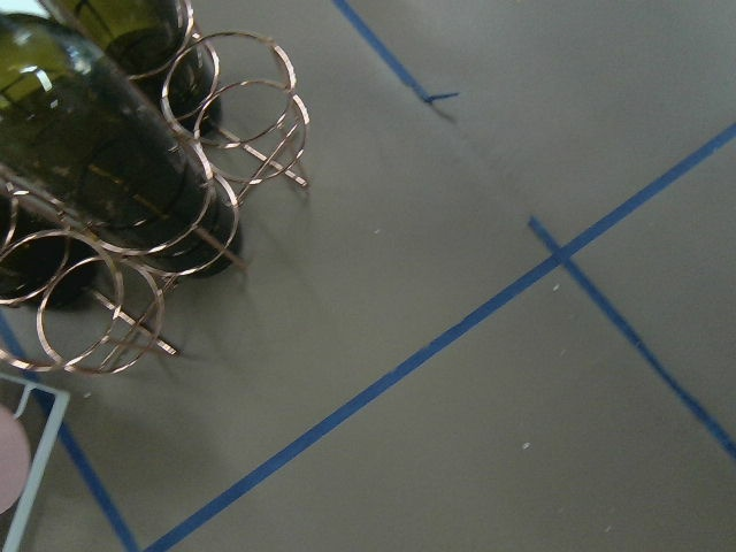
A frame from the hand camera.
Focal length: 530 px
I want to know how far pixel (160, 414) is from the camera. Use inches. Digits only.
16.2

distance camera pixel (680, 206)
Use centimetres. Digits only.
43.8

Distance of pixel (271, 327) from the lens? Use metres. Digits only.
0.425

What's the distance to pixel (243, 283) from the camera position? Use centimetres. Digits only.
43.4

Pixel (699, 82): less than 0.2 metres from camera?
nope

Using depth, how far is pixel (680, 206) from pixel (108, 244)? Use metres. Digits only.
0.430

